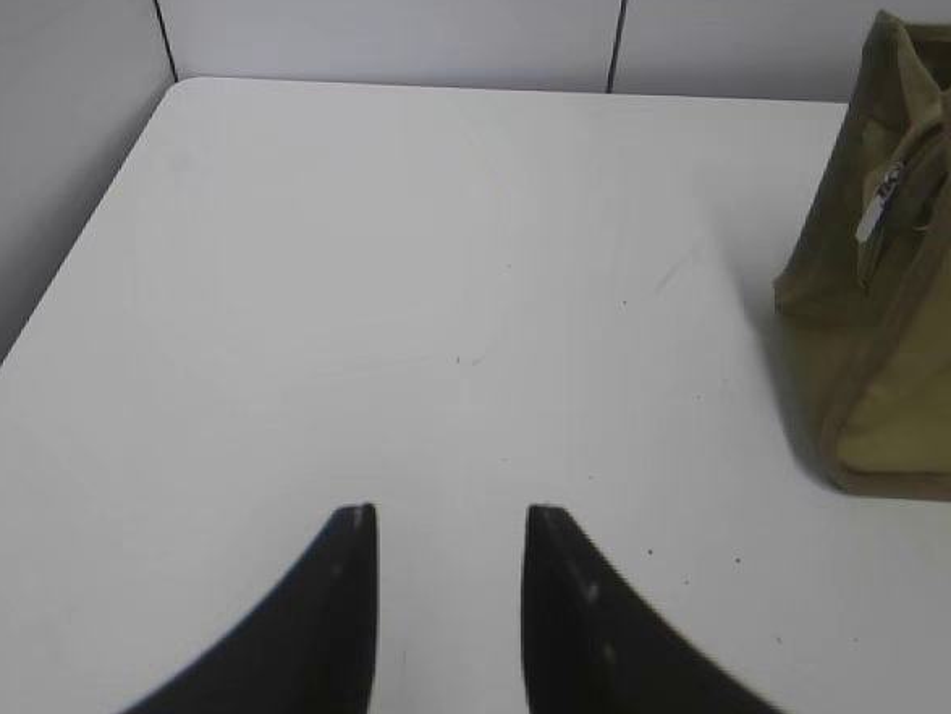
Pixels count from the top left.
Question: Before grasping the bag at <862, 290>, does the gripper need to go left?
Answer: no

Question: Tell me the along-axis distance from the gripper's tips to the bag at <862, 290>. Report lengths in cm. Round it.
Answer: 30

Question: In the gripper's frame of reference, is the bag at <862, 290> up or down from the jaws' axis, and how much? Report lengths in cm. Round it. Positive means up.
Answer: -4

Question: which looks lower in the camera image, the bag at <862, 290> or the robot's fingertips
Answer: the robot's fingertips

